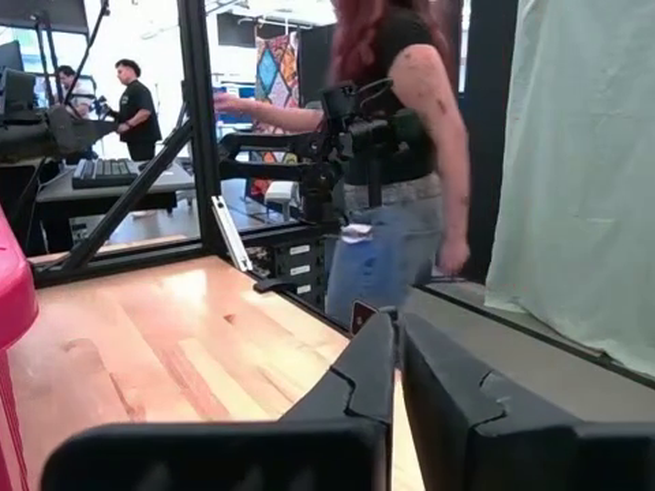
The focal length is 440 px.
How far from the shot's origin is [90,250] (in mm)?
715

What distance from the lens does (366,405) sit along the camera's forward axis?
0.201ft

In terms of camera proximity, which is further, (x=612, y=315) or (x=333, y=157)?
(x=612, y=315)

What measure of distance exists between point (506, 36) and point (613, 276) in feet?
4.772

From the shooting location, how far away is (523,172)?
8.045ft

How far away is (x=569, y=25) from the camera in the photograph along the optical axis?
2.059 m

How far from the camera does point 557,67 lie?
7.071ft

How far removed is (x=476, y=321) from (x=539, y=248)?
1.838 feet

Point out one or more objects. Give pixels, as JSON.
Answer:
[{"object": "person", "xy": [422, 89]}]

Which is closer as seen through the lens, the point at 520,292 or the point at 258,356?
the point at 258,356

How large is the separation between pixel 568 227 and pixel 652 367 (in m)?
0.763

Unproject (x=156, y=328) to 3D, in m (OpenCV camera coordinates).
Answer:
(-0.208, 0.101, 0.549)

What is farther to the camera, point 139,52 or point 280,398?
point 139,52

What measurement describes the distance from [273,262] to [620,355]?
198.7cm

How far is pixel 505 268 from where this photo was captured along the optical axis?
270.1cm

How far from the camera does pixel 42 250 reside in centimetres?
106.9

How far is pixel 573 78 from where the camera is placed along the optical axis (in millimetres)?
2078

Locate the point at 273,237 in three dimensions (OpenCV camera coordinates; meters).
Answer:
(-0.108, -0.015, 0.904)
